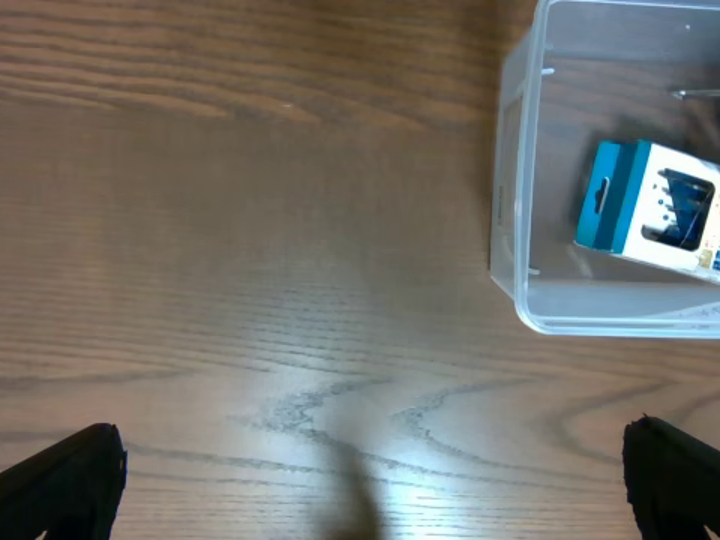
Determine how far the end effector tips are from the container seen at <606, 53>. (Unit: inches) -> I'd put it at 13.6in.
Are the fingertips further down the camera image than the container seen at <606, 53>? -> Yes.
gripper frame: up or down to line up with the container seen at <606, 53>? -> It's up.
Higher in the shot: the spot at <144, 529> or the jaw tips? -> In the shot, the jaw tips appear higher than the spot at <144, 529>.
